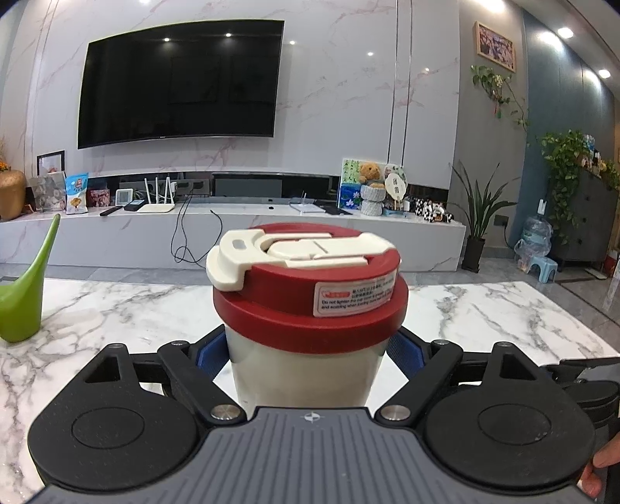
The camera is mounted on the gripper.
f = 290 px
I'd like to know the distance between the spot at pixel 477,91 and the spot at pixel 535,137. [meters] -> 0.705 m.
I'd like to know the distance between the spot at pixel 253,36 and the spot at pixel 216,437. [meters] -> 1.665 m.
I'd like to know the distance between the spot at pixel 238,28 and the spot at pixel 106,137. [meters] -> 0.934 m.
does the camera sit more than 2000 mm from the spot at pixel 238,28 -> No.
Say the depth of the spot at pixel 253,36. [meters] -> 1.162 m.
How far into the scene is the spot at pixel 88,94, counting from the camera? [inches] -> 42.5 in.
